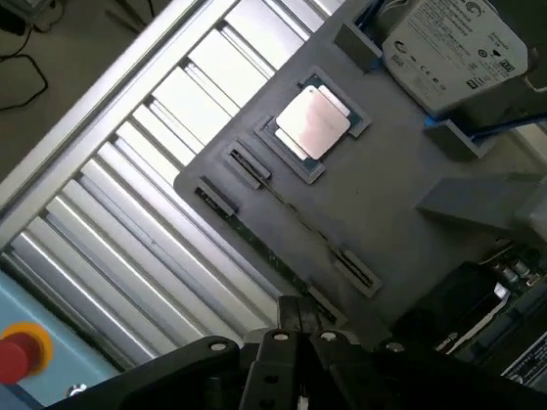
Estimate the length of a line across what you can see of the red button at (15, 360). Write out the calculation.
Real span ~ 2.8 cm
Endpoints: (1, 339), (25, 376)
Span in pixels = sqrt((25 - 1)**2 + (376 - 339)**2) = 44 px
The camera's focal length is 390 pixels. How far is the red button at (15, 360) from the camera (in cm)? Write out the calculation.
Depth = focal length * real span / span in pixels = 390 * 2.8 / 44 = 24.8 cm
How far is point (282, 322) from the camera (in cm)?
12.7
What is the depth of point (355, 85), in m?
0.284
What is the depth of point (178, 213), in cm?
29.8
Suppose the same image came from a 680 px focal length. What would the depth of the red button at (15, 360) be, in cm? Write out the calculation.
Depth = focal length * real span / span in pixels = 680 * 2.8 / 44 = 43.3 cm
